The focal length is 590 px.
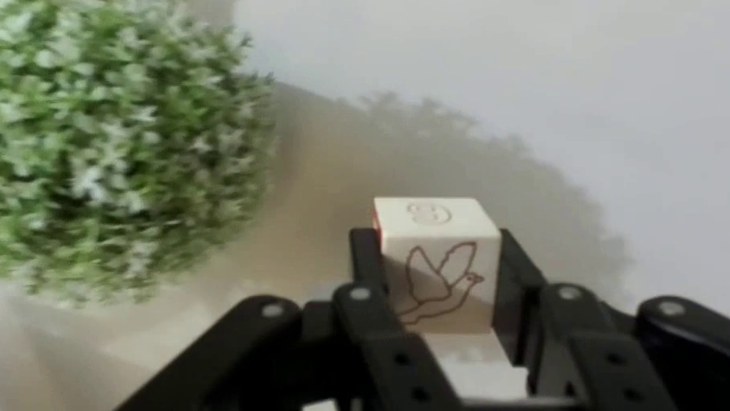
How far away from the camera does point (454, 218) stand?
16.3 centimetres

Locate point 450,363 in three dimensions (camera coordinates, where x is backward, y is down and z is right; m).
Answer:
(-0.321, 0.085, 0.045)

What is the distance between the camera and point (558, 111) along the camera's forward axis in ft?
1.003

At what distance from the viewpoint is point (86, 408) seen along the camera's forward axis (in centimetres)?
30.4

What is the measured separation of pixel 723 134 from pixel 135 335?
0.319 meters

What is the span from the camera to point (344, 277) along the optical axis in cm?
30.9

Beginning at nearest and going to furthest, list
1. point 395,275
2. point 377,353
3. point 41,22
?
point 377,353, point 395,275, point 41,22

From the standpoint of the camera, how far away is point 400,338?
4.13 inches

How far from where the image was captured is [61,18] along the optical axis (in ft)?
0.573

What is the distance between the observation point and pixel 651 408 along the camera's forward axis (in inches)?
3.53

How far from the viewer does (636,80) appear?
12.07 inches

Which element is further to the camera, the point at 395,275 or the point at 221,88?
the point at 221,88

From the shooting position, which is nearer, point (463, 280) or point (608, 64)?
point (463, 280)

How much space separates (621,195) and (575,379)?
9.50 inches

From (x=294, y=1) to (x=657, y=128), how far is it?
0.630 feet

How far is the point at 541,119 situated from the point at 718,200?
0.336 feet

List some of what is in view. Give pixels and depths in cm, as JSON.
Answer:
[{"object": "letter block", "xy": [439, 276], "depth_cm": 15.4}]

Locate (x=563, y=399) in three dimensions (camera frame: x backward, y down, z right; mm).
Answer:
(-102, 33, 33)
